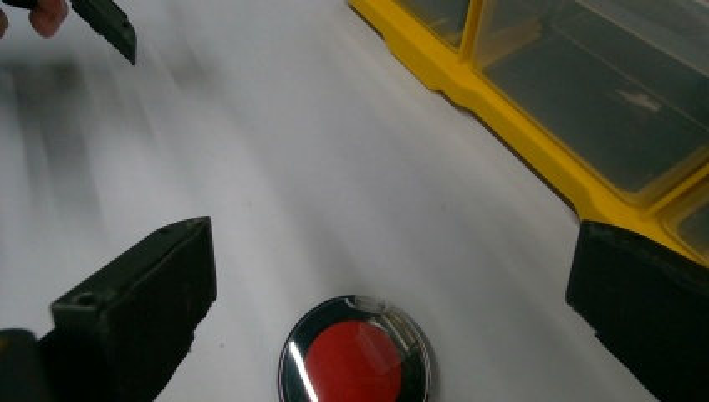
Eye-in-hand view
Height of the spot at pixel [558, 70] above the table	0.055 m
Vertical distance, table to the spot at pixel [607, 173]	0.030 m
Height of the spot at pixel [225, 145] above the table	0.000 m
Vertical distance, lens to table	0.170 m
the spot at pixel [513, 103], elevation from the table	0.025 m
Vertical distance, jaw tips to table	0.070 m
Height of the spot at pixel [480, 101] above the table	0.019 m
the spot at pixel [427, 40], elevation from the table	0.026 m
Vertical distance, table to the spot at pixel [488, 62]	0.036 m
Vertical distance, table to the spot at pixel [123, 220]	0.000 m
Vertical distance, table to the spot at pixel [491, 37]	0.048 m
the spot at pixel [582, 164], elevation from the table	0.025 m
